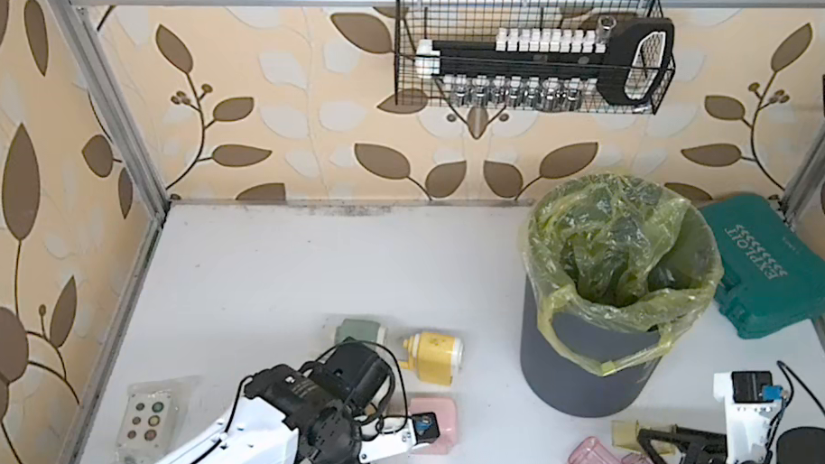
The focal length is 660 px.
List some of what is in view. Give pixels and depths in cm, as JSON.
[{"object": "green plastic bin liner", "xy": [616, 264], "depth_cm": 90.5}, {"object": "green plastic tool case", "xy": [775, 277], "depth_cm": 105.6}, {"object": "socket set holder black", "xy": [623, 62], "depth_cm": 84.8}]
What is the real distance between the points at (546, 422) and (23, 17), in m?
0.903
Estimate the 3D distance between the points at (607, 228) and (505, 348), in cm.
26.7
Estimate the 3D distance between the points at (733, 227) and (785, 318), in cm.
17.6
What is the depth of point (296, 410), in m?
0.578
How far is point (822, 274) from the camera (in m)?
1.070
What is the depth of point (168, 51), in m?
1.032
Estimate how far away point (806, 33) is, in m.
0.998
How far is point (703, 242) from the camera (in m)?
0.802
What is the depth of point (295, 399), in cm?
58.7
